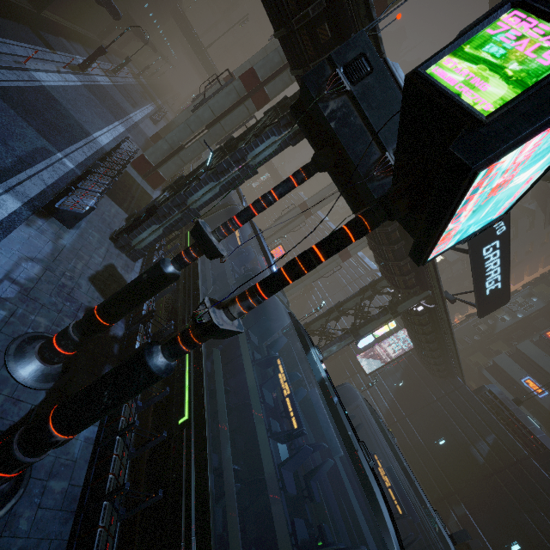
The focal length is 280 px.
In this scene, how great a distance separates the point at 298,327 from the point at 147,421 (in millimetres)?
5973

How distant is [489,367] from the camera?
33062 mm

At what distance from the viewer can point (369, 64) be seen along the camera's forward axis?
15.3 feet

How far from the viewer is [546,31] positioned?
2.18 metres

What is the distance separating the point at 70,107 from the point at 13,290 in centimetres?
1433

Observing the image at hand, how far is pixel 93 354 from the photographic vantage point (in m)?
7.70

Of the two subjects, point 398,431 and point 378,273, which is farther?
point 378,273

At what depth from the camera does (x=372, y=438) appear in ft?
85.7

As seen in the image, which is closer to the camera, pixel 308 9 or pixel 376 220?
pixel 376 220

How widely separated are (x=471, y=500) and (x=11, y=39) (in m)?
40.9

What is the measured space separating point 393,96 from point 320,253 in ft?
11.0

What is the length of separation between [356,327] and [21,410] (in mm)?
16966

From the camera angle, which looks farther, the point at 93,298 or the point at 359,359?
the point at 359,359

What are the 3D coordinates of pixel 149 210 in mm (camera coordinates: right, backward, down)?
(-5137, -11297, -2665)

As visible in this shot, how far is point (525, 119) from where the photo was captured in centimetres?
206

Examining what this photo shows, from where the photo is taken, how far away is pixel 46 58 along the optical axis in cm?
1684

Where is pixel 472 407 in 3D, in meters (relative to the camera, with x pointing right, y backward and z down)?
(17.01, -23.72, 11.45)

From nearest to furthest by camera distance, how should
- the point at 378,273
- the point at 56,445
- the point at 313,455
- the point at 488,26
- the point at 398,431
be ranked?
1. the point at 488,26
2. the point at 56,445
3. the point at 313,455
4. the point at 398,431
5. the point at 378,273

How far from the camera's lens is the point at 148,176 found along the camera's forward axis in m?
19.3

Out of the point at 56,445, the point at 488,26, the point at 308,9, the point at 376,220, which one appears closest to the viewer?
the point at 488,26

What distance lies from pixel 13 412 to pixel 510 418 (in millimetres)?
30817

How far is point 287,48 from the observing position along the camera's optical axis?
34.4 ft

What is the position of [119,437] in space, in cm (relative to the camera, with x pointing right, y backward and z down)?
(-349, -616, 365)
